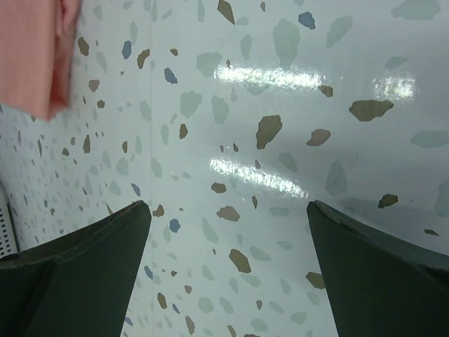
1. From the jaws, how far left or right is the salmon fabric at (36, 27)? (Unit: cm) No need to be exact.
19 left
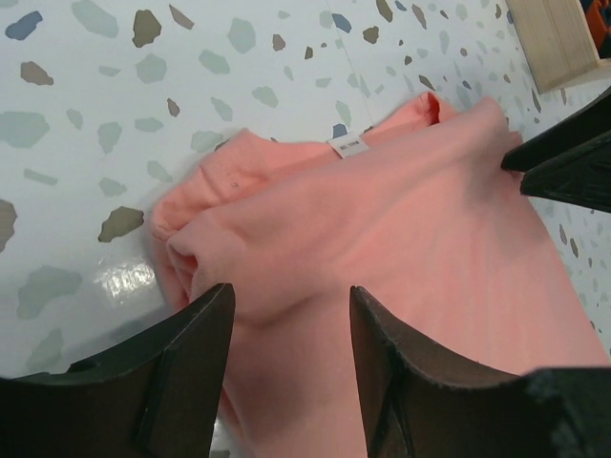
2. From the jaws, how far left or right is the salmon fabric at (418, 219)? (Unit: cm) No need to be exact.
7 right
